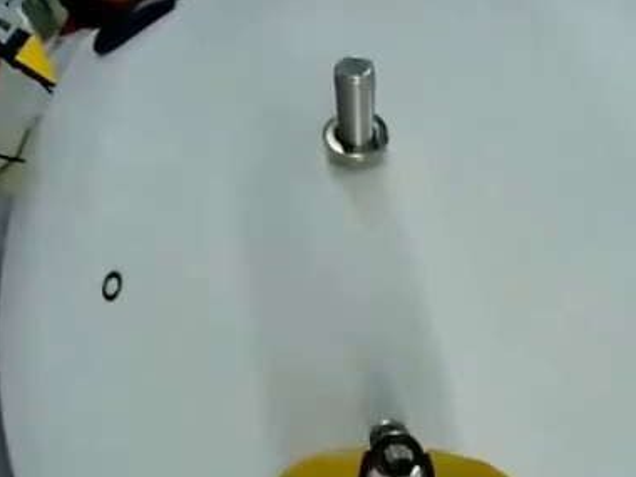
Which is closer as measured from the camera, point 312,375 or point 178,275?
point 312,375

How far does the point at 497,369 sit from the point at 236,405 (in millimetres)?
133

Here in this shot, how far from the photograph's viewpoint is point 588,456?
0.120 meters

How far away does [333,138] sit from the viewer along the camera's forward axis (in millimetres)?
198

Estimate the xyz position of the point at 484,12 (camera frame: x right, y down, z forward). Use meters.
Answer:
(0.146, -0.233, 0.272)

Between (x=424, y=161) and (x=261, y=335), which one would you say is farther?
(x=424, y=161)

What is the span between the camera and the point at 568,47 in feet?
0.810

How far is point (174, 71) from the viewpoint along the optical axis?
0.278 metres

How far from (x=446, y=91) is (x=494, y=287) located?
0.473ft

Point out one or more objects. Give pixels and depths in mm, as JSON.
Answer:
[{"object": "washer", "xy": [392, 446], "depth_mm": 108}]

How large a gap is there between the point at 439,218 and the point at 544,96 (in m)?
0.150

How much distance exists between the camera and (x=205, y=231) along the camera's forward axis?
20.3 cm

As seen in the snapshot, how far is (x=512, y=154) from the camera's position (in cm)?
19.8

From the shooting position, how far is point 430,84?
230 mm

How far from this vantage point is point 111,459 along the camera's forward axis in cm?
15.6

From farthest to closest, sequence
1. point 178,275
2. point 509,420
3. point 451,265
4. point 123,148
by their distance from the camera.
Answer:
point 123,148 > point 178,275 > point 451,265 > point 509,420

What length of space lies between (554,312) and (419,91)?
170 mm

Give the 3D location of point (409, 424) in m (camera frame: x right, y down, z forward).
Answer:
(0.041, 0.086, 0.145)
